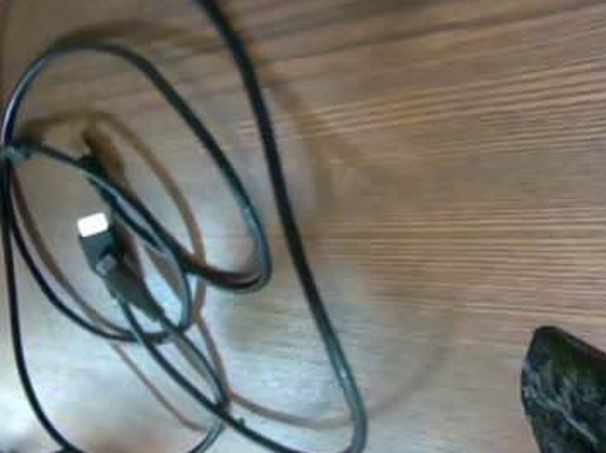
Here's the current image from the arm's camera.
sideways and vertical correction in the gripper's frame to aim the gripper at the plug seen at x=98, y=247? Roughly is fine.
It's 92 millimetres to the left and 115 millimetres down.
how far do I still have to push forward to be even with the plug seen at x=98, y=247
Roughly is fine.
195 millimetres along the approach axis.
